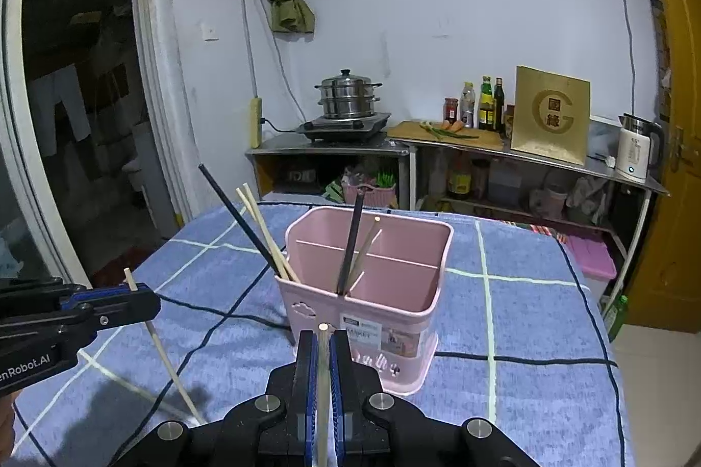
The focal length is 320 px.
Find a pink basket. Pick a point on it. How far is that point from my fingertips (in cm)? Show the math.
Where the fingertips would meet: pixel (322, 348), depth ~ 12.9 cm
Pink basket: pixel (377, 196), depth ~ 123.7 cm
Ahead = object depth - fingertip depth = 123.7 - 12.9 = 110.8 cm
Right of the fingertips ~ 23.1 cm
Down from the fingertips ~ -30.0 cm
Total distance = sqrt(ahead**2 + right**2 + down**2) = sqrt(110.8**2 + 23.1**2 + (-30.0)**2) = 117.1 cm
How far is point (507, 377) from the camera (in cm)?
26.6
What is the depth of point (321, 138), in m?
1.247
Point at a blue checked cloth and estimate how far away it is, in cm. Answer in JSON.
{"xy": [524, 360], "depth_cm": 27.7}
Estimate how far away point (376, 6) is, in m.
1.151
